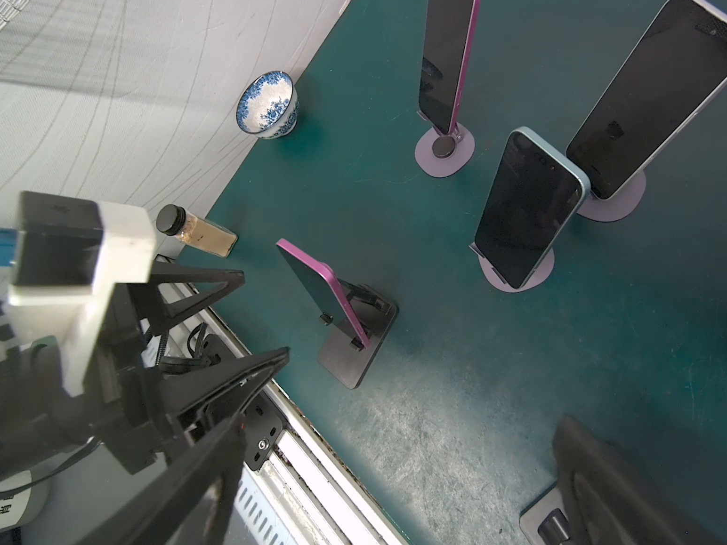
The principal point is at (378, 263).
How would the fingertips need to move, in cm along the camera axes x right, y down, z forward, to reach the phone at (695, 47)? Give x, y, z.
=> [21.4, -19.0, 13.0]
